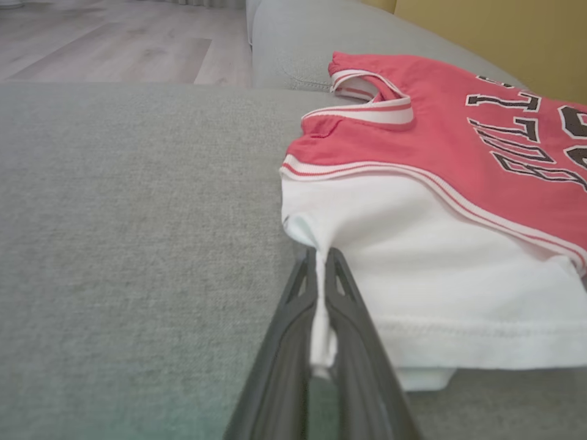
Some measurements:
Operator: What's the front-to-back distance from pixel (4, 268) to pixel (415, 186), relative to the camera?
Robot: 0.032 meters
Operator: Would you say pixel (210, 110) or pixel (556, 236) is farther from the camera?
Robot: Pixel (210, 110)
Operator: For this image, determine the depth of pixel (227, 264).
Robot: 0.126 meters
